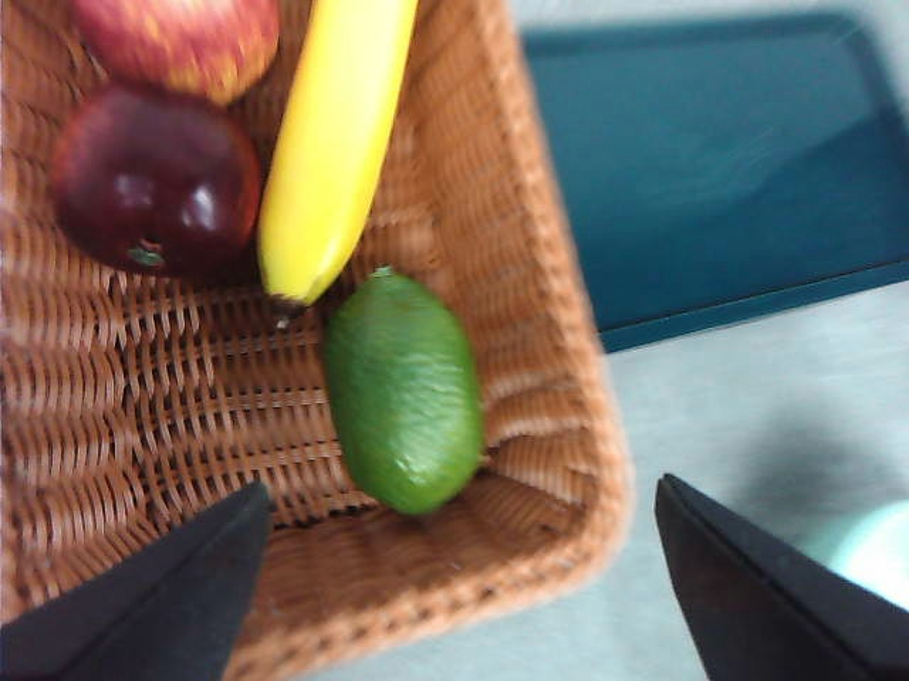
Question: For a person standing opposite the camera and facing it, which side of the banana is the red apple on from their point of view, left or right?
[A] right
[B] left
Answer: [A]

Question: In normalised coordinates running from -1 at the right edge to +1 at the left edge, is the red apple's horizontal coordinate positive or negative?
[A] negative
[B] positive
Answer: [B]

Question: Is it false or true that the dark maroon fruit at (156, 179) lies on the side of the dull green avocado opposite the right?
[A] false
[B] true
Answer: [B]

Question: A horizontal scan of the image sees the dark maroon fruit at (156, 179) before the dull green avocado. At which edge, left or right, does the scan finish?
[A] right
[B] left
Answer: [A]

